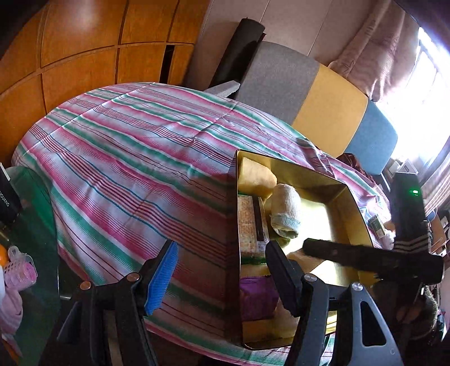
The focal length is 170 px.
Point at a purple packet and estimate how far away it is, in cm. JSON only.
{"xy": [257, 299], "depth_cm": 14.3}
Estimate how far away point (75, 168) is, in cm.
21.5
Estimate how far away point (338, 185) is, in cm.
32.0
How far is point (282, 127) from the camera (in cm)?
49.1
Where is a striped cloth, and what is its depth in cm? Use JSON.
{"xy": [134, 157], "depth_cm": 27.1}
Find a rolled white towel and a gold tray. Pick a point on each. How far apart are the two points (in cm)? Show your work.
Rolled white towel: at (285, 209), depth ≈ 22.4 cm
Gold tray: at (357, 208), depth ≈ 27.7 cm
Difference across the image ≈ 19.4 cm
Depth difference = 27.7 − 22.4 = 5.3 cm
Distance = √(difference across the image² + depth difference²) = √(19.4² + 5.3²) = 20.1 cm
